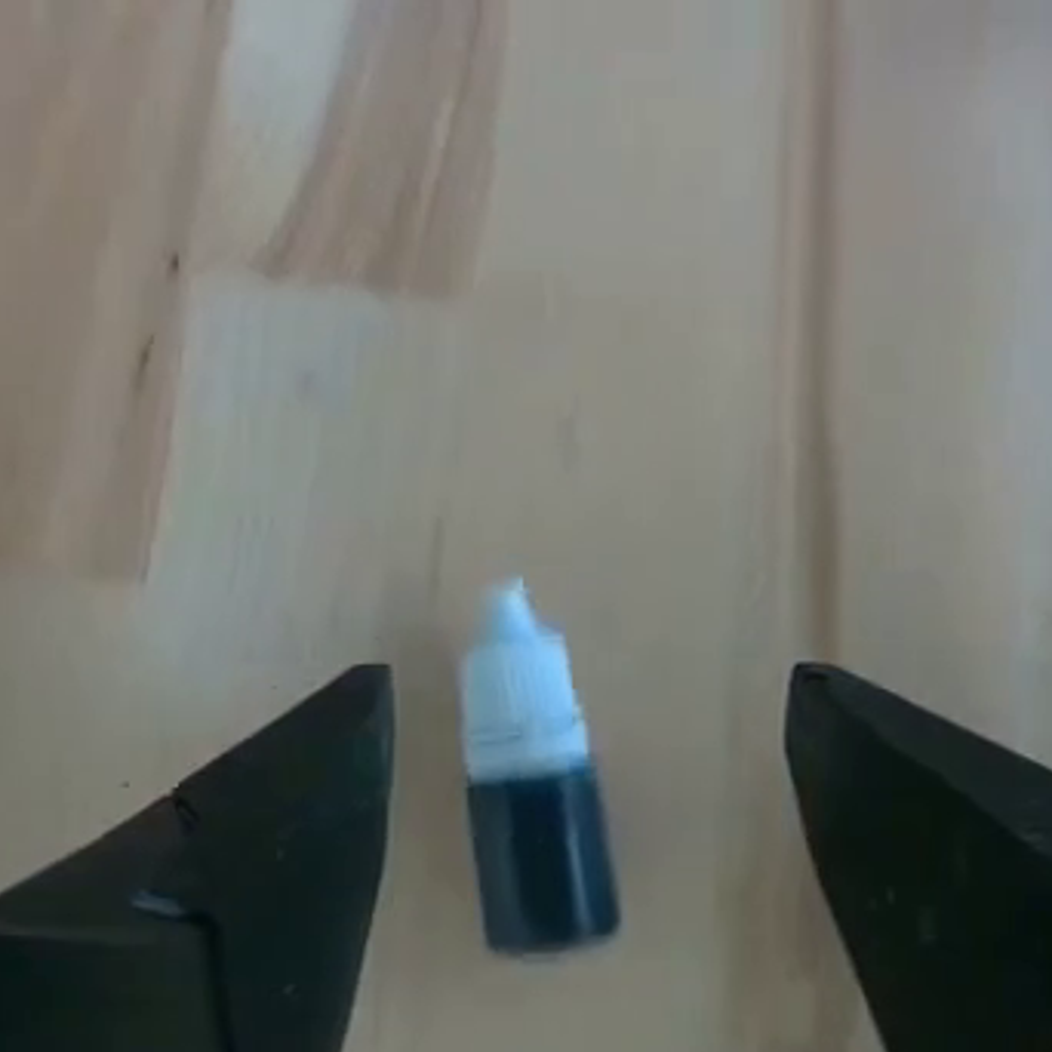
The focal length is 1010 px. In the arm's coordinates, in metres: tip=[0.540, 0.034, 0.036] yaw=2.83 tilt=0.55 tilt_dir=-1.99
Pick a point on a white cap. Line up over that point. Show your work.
White cap: at (524, 699)
Where the gripper would land: (587, 725)
Gap right in the image ≈ -0.008 m
Gap up in the image ≈ 0.004 m
Image right, in the arm's axes = (cos(yaw), sin(yaw)) = (cos(2.83), sin(2.83)) = (-0.952, 0.307)
Image up, in the arm's axes = (-sin(yaw), cos(yaw)) = (-0.307, -0.952)
Move = gap right × image right + gap up × image up = -0.008 × (-0.952, 0.307) + 0.004 × (-0.307, -0.952) = (0.006, -0.006) m
New position = tip + move = (0.540, 0.034) + (0.006, -0.006) = (0.546, 0.028) m
Length of the move = √(0.006² + (-0.006)²) = 0.008 m
Lined up to begin with (within 0.02 m)? 0.008 < 0.02, so yes
